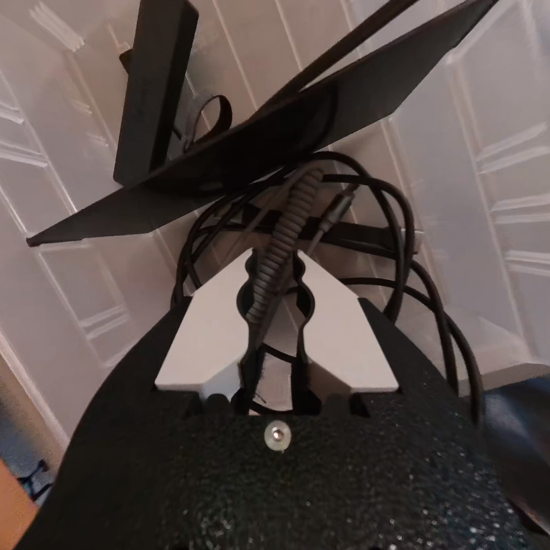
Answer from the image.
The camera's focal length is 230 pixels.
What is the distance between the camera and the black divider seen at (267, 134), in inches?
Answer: 3.9 inches
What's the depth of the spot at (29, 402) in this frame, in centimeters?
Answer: 23.1 centimeters
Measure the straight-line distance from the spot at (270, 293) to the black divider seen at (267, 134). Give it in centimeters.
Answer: 8.7 centimeters
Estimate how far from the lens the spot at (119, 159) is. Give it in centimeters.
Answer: 15.4 centimeters
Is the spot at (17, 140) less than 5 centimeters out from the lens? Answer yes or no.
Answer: No
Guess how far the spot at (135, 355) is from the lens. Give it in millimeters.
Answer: 71 millimeters
